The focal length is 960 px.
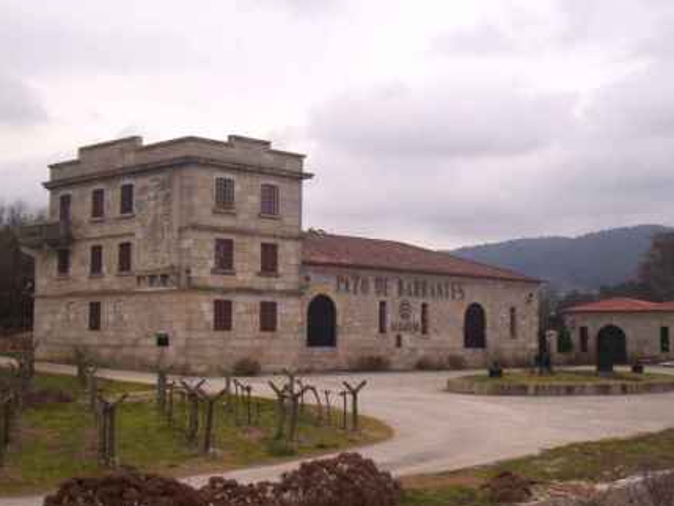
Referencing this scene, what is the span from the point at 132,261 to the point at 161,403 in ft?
59.1

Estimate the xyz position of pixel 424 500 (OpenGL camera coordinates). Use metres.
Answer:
(0.95, -2.68, -10.39)

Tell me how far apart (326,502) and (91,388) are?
12650 mm

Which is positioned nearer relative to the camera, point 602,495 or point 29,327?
point 602,495

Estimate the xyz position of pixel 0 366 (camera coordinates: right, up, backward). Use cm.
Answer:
(-1033, -350, -3003)

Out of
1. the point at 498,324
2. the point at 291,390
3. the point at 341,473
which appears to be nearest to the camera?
the point at 341,473

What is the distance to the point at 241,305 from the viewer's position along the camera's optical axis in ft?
123

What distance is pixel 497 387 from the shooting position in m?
28.8

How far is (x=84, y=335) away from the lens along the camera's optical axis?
39.7 meters

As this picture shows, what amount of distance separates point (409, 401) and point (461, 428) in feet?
20.9

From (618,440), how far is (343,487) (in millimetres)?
8118

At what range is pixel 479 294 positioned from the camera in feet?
157

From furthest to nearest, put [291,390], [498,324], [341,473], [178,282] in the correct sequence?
1. [498,324]
2. [178,282]
3. [291,390]
4. [341,473]

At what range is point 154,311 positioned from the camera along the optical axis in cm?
3675

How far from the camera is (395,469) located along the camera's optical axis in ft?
46.4

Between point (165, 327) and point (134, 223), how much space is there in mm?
4755

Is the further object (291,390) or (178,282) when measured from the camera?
(178,282)

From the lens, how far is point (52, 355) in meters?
41.0

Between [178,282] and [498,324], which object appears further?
[498,324]

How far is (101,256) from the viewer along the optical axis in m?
39.7

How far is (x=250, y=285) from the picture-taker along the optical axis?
3784 centimetres

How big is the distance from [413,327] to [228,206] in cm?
1149

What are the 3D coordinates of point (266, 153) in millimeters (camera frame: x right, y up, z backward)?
(-2800, 3959, -38406)
